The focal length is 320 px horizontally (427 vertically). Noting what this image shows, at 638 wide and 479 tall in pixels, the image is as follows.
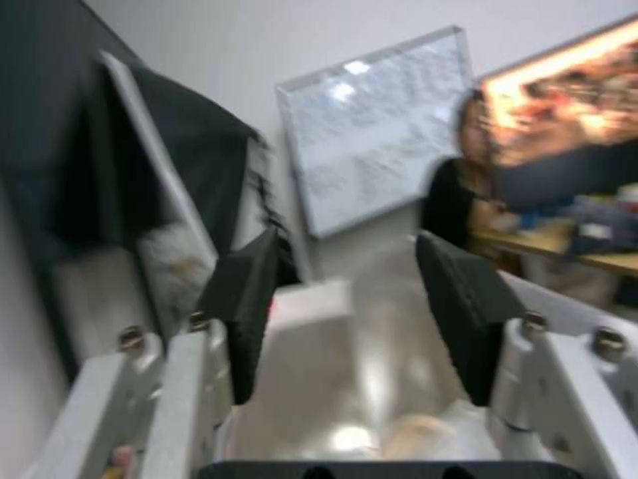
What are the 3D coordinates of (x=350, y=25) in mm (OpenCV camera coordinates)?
(222, -1206, 2419)

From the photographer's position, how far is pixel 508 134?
113.3 centimetres

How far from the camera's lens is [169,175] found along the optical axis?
3.508ft

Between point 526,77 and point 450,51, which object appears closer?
point 526,77

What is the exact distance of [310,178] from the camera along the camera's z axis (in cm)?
246.0

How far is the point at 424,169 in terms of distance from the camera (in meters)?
2.531

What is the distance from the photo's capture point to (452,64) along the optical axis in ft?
8.067

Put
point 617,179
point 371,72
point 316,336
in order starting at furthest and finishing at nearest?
1. point 371,72
2. point 617,179
3. point 316,336

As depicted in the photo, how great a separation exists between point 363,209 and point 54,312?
2.038m

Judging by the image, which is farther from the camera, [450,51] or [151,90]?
[450,51]

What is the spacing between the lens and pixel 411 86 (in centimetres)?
245.2

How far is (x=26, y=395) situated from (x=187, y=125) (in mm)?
729

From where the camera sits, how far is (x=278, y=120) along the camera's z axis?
244.4cm

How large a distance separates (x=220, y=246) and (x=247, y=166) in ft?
0.908

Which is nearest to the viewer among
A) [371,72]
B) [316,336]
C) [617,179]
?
[316,336]

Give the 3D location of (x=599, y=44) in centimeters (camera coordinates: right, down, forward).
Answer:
(83.8, -43.9, 96.4)

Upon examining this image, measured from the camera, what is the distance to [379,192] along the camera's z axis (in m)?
2.510

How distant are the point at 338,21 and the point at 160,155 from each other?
71.73 inches

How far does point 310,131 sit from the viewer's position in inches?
95.45

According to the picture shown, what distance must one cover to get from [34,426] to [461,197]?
1563mm

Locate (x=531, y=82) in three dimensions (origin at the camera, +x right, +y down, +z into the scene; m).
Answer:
(0.705, -0.394, 1.069)

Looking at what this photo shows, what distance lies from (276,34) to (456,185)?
161.2cm
